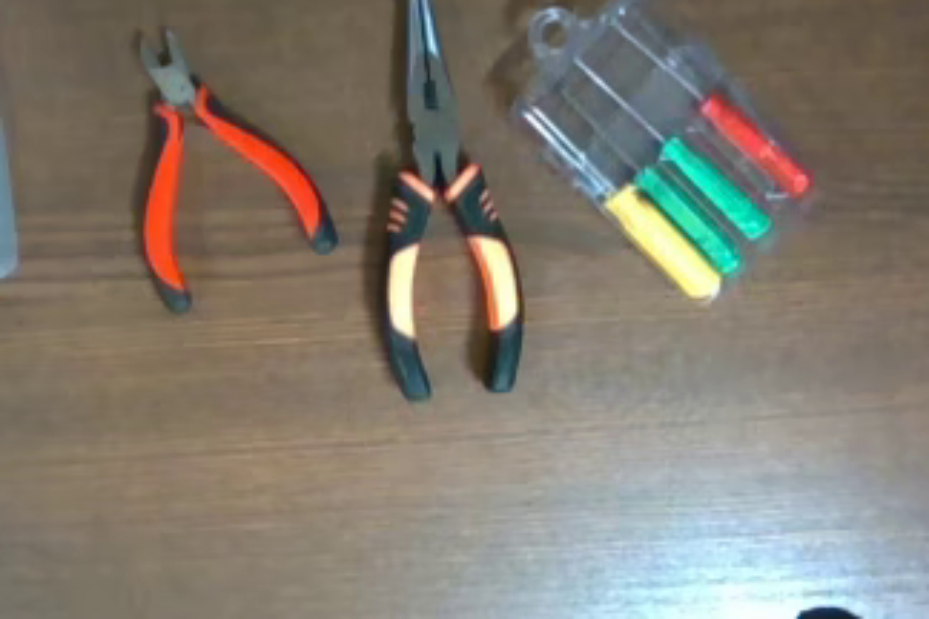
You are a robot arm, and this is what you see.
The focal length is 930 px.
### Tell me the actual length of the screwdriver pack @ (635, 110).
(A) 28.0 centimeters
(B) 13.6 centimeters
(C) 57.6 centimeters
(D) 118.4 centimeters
(B) 13.6 centimeters

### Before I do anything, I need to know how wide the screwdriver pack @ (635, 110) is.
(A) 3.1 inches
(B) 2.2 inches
(A) 3.1 inches

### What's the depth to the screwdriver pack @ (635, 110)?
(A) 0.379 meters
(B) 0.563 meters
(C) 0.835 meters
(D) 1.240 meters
(A) 0.379 meters

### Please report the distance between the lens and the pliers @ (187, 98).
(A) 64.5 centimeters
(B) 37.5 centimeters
(B) 37.5 centimeters

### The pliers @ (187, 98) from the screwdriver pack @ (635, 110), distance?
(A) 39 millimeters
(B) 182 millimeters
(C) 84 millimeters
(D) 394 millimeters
(B) 182 millimeters

